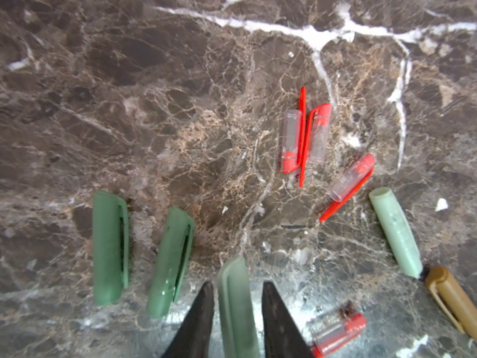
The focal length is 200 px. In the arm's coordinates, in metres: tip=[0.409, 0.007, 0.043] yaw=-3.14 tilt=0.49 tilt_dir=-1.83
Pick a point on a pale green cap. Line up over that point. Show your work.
Pale green cap: pixel (396, 236)
Going straight down, the gripper lands at: (238, 291)
Gap right in the picture: about 0.106 m
Gap up in the picture: about 0.015 m
Picture right, in the arm's axes = (cos(yaw), sin(yaw)) = (cos(-3.14), sin(-3.14)) = (-1.000, -0.002)
Picture up, in the arm's axes = (-sin(yaw), cos(yaw)) = (0.002, -1.000)
Move = gap right * picture right + gap up * picture up = 0.106 * (-1.000, -0.002) + 0.015 * (0.002, -1.000) = (-0.106, -0.015) m
Goal = tip + move = (0.409, 0.007) + (-0.106, -0.015) = (0.303, -0.008) m
Distance to move = sqrt((-0.106)^2 + (-0.015)^2) = 0.107 m
Lined up already (within 0.02 m)? 0.107 >= 0.02, so no
